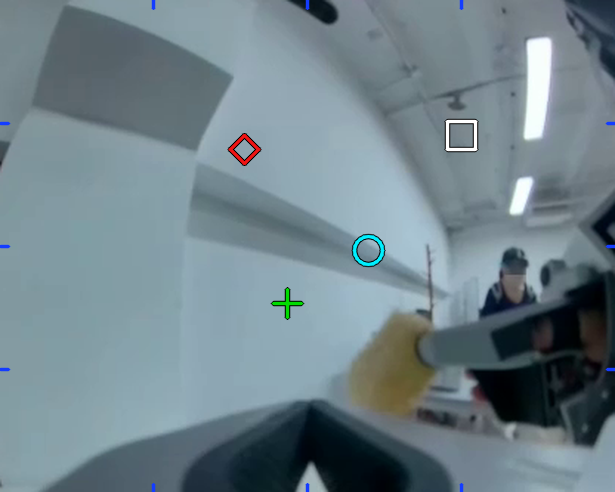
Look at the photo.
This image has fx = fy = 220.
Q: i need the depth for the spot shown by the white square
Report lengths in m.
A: 2.424
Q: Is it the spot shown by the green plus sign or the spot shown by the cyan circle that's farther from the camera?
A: spot shown by the cyan circle
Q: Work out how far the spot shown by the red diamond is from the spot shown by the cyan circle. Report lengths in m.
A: 0.948
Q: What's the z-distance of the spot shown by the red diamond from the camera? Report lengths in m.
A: 0.680
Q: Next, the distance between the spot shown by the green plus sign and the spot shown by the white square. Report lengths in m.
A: 3.037
